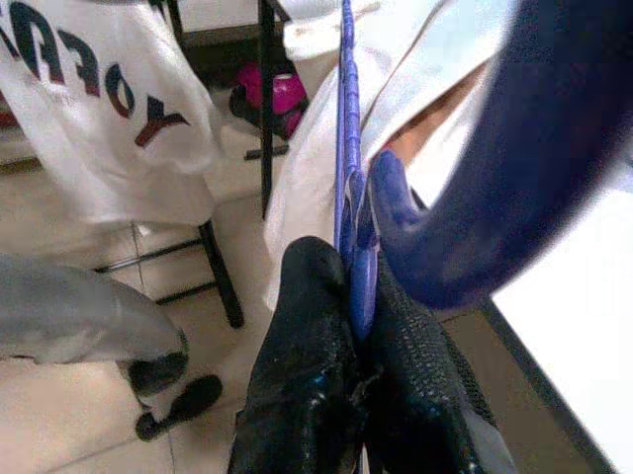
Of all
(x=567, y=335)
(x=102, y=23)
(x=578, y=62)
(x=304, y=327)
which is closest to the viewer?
(x=578, y=62)

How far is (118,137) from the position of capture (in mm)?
622

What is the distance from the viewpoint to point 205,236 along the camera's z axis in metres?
1.007

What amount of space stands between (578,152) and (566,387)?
0.217m

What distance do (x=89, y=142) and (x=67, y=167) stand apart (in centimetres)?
7.6

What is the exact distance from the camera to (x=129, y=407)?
81.7cm

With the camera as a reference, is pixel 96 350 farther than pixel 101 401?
No

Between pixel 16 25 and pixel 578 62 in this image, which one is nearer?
pixel 578 62

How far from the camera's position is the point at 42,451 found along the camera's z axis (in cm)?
77.5

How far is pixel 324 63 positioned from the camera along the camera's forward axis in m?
0.349

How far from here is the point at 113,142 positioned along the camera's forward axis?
0.631 meters

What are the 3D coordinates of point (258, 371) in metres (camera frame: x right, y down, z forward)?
(-0.009, 0.021, 0.062)

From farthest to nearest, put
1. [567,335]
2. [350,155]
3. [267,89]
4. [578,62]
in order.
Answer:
[267,89]
[567,335]
[350,155]
[578,62]

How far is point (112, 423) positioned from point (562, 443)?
2.784ft

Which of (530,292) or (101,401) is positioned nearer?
(530,292)

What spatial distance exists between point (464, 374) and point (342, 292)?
0.023 meters

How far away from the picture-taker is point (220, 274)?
0.965 m

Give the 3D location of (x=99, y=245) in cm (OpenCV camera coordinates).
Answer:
(-56.6, 3.0, 103.8)

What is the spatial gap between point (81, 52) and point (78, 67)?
0.092ft

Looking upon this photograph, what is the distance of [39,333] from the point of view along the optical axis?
1.427ft

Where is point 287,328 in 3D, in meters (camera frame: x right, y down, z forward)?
(-0.005, 0.015, 0.064)

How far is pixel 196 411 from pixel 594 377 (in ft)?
2.452

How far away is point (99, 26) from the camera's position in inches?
19.80
